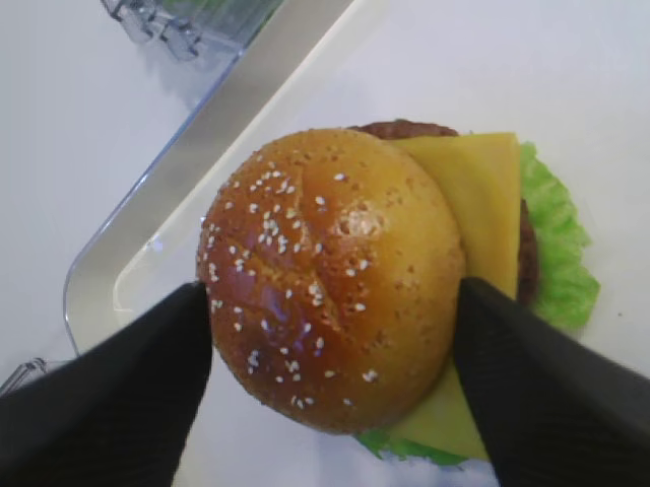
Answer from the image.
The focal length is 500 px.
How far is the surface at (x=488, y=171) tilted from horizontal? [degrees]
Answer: 7
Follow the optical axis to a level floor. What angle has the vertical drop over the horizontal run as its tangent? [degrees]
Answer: 58
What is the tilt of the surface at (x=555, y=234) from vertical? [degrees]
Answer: 80
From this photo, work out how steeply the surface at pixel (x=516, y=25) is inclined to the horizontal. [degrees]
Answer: 1
